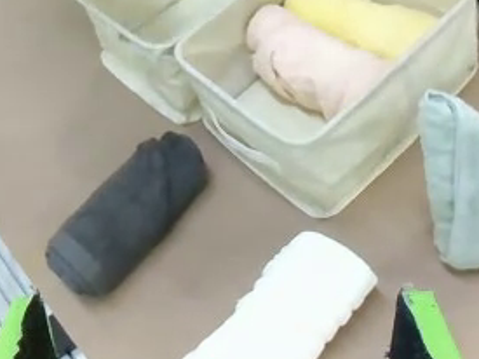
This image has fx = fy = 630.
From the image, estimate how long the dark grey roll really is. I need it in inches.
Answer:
~8.2 in
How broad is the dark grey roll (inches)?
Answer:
~3.4 in
